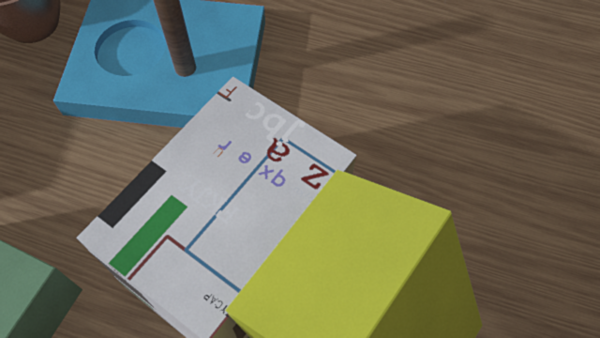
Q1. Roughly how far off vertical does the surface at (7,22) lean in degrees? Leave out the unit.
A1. 8

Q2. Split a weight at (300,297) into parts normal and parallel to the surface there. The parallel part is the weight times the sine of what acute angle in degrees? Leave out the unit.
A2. 26

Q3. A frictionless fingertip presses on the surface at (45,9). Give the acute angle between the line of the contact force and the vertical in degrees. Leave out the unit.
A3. 80

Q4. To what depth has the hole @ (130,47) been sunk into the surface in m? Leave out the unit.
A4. 0.006

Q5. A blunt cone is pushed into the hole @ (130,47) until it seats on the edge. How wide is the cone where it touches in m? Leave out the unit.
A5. 0.039

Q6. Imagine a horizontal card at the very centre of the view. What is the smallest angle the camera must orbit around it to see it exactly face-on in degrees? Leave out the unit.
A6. 27

